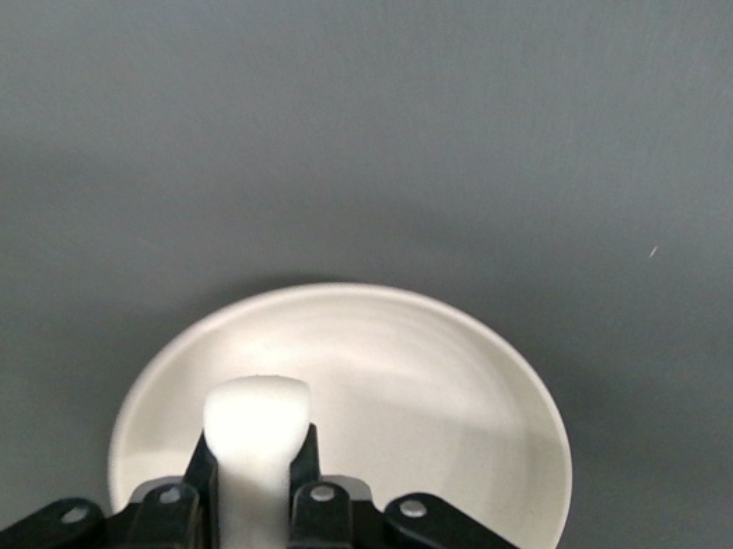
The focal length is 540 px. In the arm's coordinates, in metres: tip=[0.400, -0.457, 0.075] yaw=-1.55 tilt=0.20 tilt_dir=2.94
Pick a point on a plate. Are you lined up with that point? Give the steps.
Plate: pixel (428, 404)
Going straight down, the gripper lands at: (261, 478)
Error right in the picture ≈ 0.068 m
Error up in the picture ≈ -0.023 m, ignoring height (the point only appears above the landing spot because of the viewpoint)
Picture right, in the arm's axes = (cos(yaw), sin(yaw)) = (cos(-1.55), sin(-1.55)) = (0.021, -1.000)
Picture up, in the arm's axes = (-sin(yaw), cos(yaw)) = (1.000, 0.021)
Move = error right · picture right + error up · picture up = 0.068 · (0.021, -1.000) + (-0.023) · (1.000, 0.021) = (-0.022, -0.068) m
Goal = tip + move = (0.400, -0.457) + (-0.022, -0.068) = (0.378, -0.525) m
Distance to move = √((-0.022)² + (-0.068)²) = 0.071 m
Lined up (within 0.02 m)? 0.071 ≥ 0.02, so no
